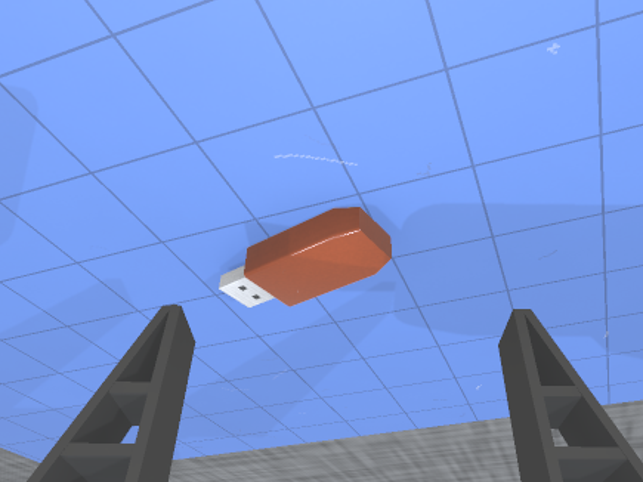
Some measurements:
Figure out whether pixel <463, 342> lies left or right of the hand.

Right.

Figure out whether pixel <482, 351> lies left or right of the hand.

Right.

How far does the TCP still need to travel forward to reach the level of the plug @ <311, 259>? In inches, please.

0.7 inches.

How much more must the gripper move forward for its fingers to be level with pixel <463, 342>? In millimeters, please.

29 millimeters.

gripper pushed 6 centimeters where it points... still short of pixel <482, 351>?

No.

